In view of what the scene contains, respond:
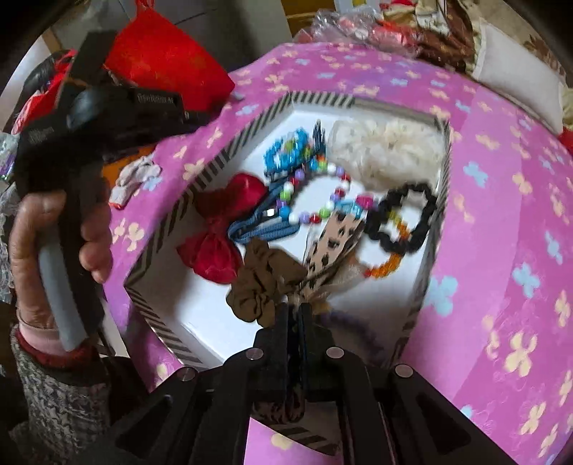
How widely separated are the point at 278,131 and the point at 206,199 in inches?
5.63

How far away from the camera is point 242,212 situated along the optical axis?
0.620ft

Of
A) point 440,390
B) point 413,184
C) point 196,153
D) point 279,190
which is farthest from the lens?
point 196,153

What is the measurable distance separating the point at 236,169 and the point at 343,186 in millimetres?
128

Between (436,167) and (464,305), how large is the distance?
12.7 cm

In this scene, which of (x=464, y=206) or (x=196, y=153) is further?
(x=196, y=153)

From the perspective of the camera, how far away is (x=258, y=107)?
0.322m

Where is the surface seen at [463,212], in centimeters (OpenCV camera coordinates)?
(16.7, -3.9, 16.0)

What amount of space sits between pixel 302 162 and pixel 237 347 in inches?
7.17

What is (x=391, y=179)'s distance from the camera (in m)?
0.163

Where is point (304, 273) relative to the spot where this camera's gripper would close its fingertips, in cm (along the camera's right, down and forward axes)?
(0.9, -2.4, 1.4)

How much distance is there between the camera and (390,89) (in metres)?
0.279

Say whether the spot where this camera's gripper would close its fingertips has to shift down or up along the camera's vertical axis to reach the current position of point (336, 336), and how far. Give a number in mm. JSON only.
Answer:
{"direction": "down", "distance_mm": 22}

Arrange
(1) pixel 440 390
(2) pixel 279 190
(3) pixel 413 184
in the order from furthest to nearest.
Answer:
(2) pixel 279 190, (3) pixel 413 184, (1) pixel 440 390

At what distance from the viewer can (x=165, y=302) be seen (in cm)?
18.8

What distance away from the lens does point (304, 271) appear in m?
0.144

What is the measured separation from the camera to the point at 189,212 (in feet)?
0.691

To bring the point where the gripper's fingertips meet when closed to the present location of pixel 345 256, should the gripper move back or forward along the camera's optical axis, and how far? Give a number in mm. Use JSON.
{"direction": "forward", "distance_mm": 31}

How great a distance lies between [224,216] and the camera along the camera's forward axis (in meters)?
0.192

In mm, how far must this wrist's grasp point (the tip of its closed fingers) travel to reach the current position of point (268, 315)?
19

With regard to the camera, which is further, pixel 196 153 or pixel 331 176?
pixel 196 153

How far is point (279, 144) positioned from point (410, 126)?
0.152 metres

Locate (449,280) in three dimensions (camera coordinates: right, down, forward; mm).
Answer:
(127, 22, 140)

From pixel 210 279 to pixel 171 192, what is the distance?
16.6 centimetres

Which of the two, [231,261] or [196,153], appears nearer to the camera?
[231,261]

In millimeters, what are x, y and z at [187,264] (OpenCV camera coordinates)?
(-93, 10, 187)

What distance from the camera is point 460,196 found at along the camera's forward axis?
16.7 centimetres
